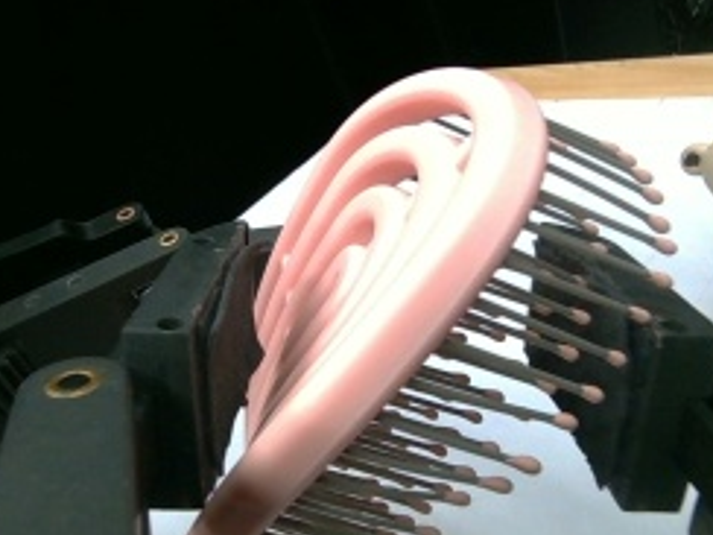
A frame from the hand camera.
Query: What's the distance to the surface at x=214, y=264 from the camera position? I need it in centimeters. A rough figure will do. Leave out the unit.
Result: 9
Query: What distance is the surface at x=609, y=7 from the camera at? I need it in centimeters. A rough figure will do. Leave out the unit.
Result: 142
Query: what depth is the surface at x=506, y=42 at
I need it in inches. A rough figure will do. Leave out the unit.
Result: 57
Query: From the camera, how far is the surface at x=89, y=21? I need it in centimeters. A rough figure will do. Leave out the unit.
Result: 105
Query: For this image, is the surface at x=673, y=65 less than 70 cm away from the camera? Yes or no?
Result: Yes.
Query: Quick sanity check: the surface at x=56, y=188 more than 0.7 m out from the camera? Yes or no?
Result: Yes.
